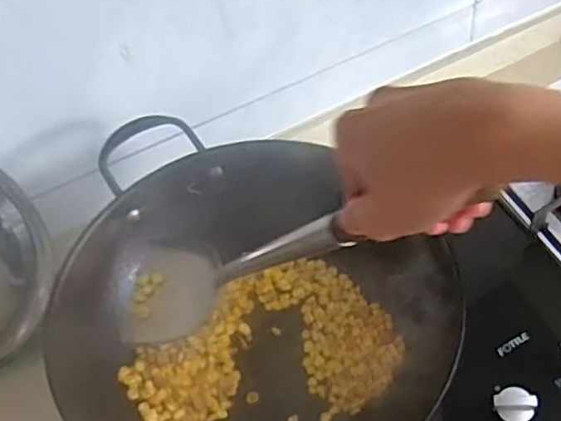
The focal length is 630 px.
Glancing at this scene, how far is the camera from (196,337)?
0.64 m

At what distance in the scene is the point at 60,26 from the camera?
2.098ft

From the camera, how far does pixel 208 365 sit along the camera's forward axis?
633 mm

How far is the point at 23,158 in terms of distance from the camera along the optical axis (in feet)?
2.29

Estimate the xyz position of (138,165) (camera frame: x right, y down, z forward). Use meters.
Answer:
(-0.126, -0.037, 0.671)

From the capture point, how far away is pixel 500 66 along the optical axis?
0.91 metres

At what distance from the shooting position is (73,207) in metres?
0.74

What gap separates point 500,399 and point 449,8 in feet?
1.61

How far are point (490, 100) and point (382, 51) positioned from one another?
22.79 inches

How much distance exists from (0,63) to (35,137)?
0.08 m

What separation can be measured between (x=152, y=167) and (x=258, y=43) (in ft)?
0.59

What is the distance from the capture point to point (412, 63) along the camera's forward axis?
84.4 cm

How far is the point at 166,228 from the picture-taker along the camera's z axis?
68.4 cm

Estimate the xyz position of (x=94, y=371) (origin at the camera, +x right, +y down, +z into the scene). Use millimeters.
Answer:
(-156, 145, 593)

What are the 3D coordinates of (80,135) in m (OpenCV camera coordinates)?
(-0.188, -0.067, 0.719)

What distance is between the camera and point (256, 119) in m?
0.81

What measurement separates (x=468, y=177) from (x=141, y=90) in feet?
1.63
